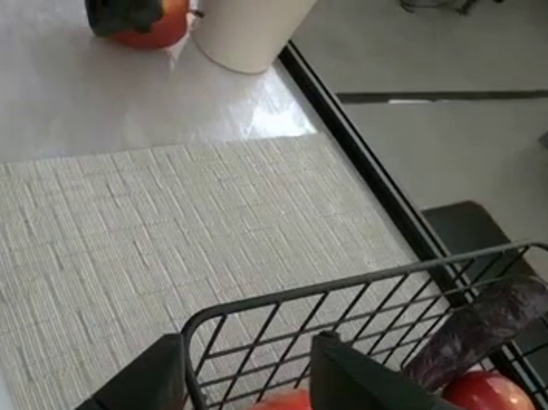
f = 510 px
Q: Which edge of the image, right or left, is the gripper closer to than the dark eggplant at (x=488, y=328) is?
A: left
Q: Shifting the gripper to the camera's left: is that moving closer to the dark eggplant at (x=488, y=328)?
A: no
